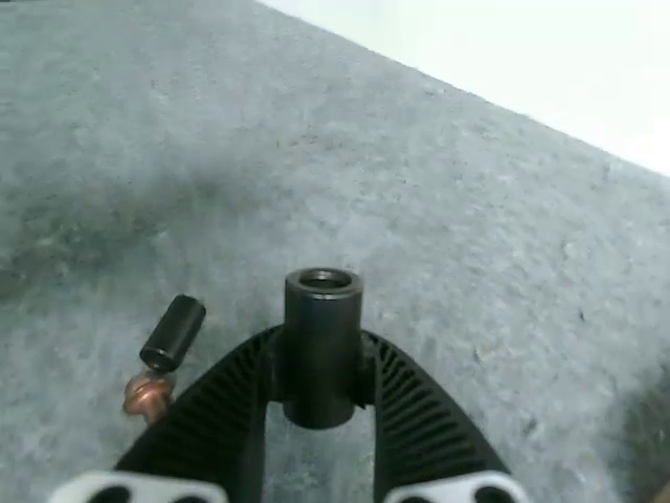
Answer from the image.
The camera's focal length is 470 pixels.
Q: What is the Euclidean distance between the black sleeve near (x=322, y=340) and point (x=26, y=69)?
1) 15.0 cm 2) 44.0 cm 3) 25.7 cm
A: 2
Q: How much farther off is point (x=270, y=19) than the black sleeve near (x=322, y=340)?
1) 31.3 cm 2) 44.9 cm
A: 2
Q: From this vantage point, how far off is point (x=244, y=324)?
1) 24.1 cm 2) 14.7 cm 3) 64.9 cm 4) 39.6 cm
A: 1
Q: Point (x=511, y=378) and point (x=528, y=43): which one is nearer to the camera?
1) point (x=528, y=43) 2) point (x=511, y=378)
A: 2
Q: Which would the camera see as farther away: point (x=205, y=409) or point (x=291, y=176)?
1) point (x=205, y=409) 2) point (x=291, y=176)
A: 2
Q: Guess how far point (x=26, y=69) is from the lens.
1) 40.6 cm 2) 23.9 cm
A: 1
